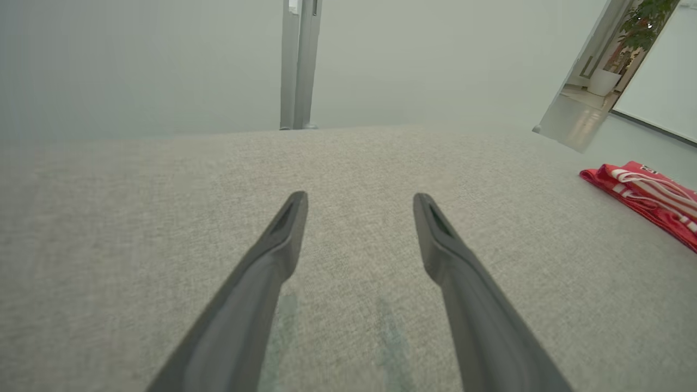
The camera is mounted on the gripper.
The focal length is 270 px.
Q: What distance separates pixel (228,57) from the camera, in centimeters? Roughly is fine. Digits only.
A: 49
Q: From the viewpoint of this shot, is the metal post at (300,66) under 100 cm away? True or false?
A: True
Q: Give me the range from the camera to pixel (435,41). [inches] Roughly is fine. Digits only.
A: 26
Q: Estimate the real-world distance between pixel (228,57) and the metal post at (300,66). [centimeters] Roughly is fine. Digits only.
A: 14
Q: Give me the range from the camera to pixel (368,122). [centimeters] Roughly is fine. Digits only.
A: 72
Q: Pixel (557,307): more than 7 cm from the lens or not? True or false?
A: True
